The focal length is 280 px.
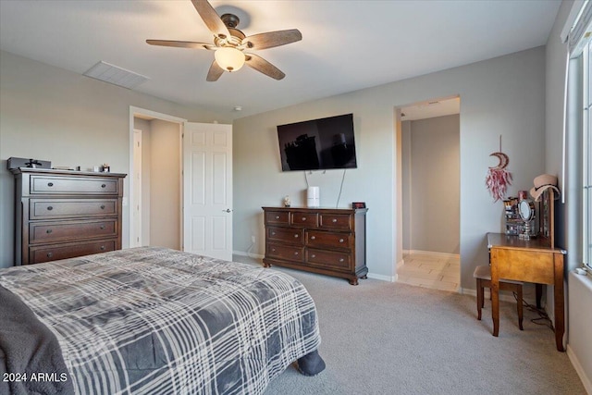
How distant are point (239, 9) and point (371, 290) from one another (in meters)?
3.09

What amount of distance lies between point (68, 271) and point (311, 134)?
10.8 ft

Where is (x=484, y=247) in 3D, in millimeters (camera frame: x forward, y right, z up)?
(3078, 2040, -541)

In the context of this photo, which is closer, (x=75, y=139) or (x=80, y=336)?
(x=80, y=336)

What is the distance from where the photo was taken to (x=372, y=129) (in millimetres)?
3820

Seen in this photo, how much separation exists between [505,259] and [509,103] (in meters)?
1.75

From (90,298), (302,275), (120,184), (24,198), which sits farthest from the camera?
(302,275)

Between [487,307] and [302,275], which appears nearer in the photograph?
[487,307]

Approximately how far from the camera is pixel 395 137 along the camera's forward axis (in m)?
3.75

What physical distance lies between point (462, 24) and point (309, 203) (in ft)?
8.73

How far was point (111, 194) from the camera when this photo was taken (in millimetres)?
3137

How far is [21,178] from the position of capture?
8.43 feet

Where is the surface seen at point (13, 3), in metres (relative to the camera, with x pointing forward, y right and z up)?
(2.14, -2.13, 1.47)

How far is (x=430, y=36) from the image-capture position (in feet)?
8.52

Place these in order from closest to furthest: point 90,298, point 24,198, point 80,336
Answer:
1. point 80,336
2. point 90,298
3. point 24,198

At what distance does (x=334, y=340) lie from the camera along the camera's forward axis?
7.07 feet

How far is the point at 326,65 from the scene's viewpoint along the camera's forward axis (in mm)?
3164

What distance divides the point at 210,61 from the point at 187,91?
1.04 metres

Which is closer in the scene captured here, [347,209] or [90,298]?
[90,298]

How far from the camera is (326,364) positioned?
6.09ft

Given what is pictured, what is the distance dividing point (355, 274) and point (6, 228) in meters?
3.75

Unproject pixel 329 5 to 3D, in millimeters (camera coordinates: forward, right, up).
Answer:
(2180, 259, 1476)

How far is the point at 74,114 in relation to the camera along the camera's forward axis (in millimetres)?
3334
